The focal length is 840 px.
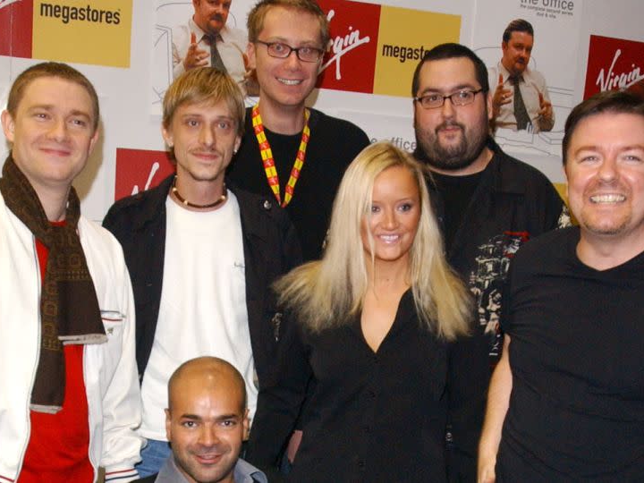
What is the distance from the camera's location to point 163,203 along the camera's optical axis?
3.32 meters

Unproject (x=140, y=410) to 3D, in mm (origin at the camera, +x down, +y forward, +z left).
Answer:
(613, 3040, 655)

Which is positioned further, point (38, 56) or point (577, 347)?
point (38, 56)

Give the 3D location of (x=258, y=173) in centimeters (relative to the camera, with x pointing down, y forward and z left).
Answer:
(-30, 376, 29)

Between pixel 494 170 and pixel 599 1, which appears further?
pixel 599 1

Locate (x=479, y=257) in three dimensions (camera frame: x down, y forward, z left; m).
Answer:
(0.06, 3.47, -0.65)

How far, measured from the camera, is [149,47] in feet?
14.5

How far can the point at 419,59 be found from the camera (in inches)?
195

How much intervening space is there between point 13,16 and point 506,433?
3.12 meters

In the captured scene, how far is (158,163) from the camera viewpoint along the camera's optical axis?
453 cm

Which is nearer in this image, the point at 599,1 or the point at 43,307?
the point at 43,307

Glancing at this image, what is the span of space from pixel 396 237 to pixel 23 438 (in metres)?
1.42

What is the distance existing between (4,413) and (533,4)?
3.94m

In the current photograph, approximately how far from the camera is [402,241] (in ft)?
9.99

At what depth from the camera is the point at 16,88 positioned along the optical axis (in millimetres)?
2851

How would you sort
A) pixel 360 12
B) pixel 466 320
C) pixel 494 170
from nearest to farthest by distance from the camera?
pixel 466 320 → pixel 494 170 → pixel 360 12

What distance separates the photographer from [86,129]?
2.86 metres

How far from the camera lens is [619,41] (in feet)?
17.5

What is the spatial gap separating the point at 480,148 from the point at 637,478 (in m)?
1.70

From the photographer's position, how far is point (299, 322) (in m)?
3.07

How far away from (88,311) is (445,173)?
67.3 inches

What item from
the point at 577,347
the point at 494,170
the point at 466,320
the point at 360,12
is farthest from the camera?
the point at 360,12

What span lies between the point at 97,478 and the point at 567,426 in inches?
62.4
